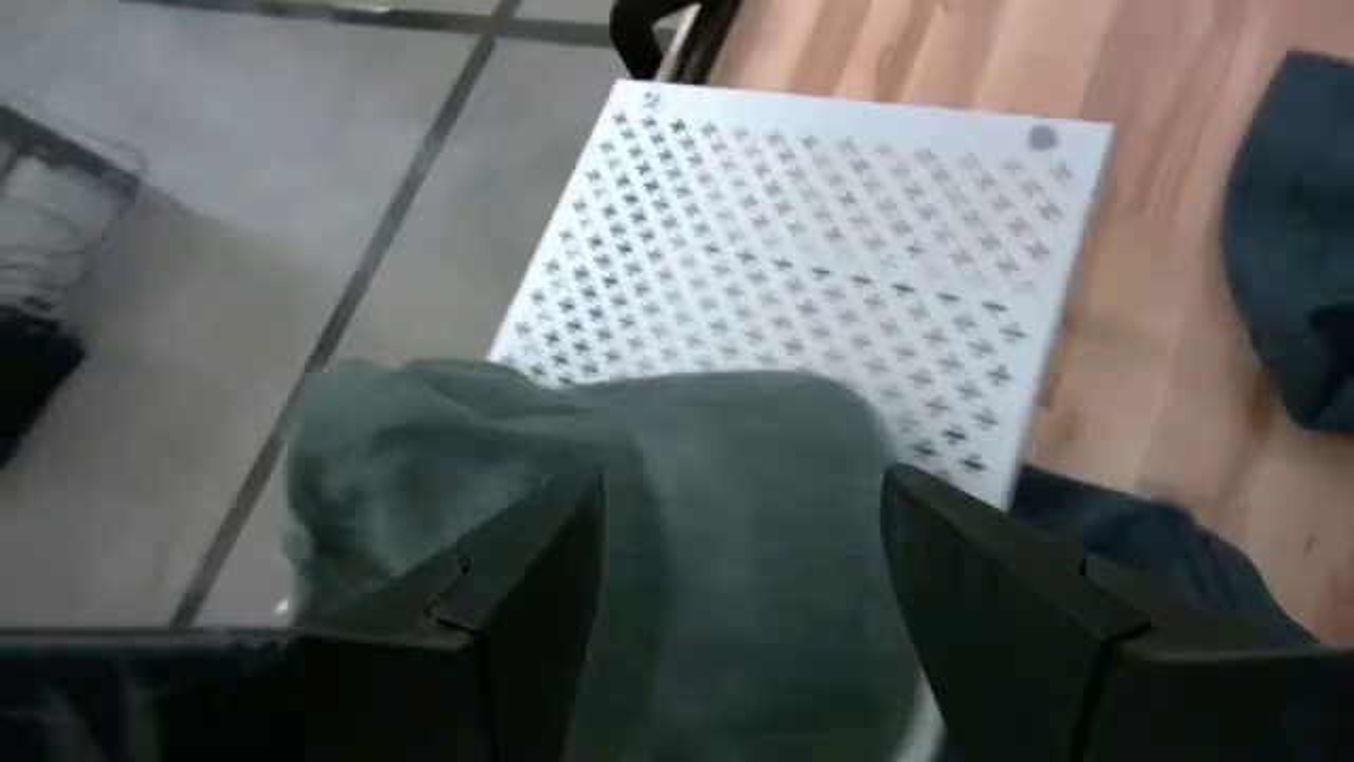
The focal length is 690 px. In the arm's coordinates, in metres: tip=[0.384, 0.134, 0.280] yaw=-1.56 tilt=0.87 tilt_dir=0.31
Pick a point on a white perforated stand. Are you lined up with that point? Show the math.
White perforated stand: pixel (834, 240)
Where the gripper would land if it went straight down: (836, 604)
Gap right in the image ≈ 0.011 m
Gap up in the image ≈ 0.139 m
Image right, in the arm's axes = (cos(yaw), sin(yaw)) = (cos(-1.56), sin(-1.56)) = (0.011, -1.000)
Image up, in the arm's axes = (-sin(yaw), cos(yaw)) = (1.000, 0.011)
Move = gap right × image right + gap up × image up = 0.011 × (0.011, -1.000) + 0.139 × (1.000, 0.011) = (0.139, -0.009) m
Goal = tip + move = (0.384, 0.134) + (0.139, -0.009) = (0.523, 0.125) m
Length of the move = √(0.139² + (-0.009)²) = 0.139 m
Lined up (within 0.02 m)? 0.139 ≥ 0.02, so no
